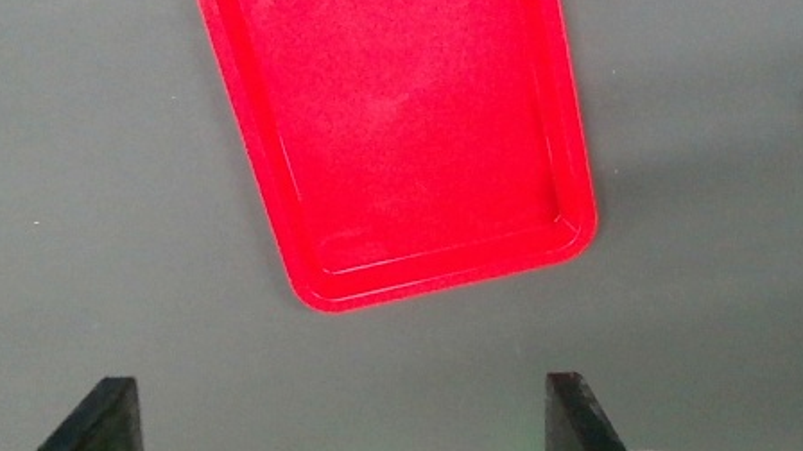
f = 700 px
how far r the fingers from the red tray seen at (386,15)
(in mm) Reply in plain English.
Straight-line range from the fingertips to the red tray seen at (386,15): 425mm.
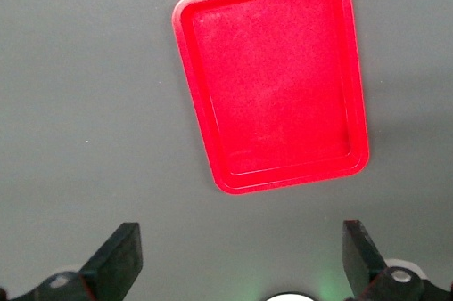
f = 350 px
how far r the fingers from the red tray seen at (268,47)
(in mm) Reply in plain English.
Straight-line range from the fingertips to the red tray seen at (268,47): 416mm.
